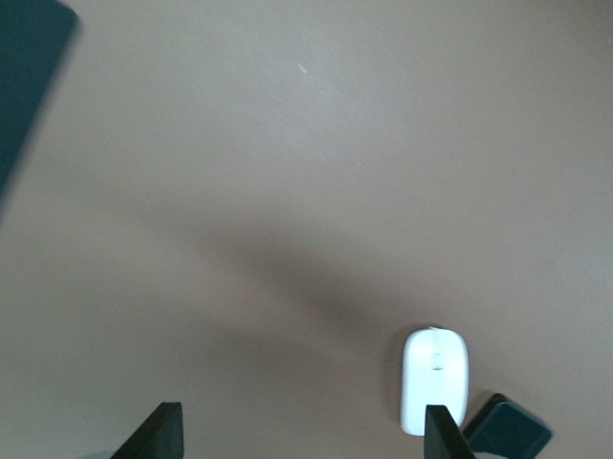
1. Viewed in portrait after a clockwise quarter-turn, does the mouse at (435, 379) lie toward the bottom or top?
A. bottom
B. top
A.
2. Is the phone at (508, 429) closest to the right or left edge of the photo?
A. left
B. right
B.
